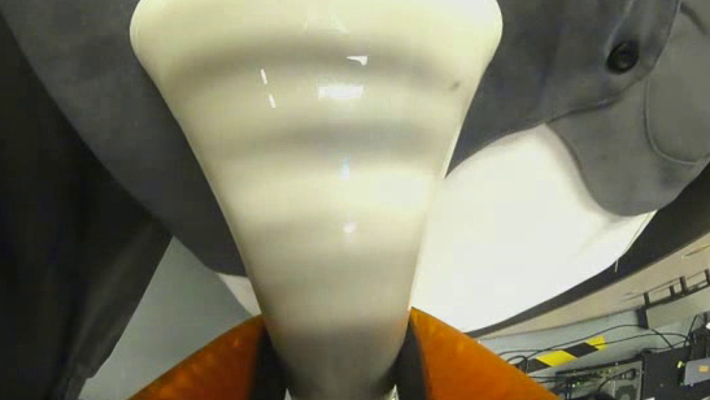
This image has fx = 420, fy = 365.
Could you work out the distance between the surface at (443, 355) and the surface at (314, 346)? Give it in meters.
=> 0.037
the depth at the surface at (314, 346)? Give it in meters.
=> 0.115
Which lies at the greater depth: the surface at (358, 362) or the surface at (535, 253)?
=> surface at (535, 253)
